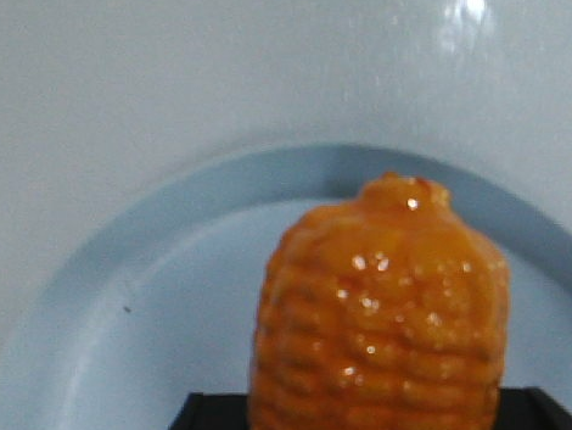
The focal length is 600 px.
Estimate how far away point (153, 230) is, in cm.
17.3
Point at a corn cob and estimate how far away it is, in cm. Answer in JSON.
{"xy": [379, 340], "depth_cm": 8.4}
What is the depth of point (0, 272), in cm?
18.5
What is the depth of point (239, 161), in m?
0.165
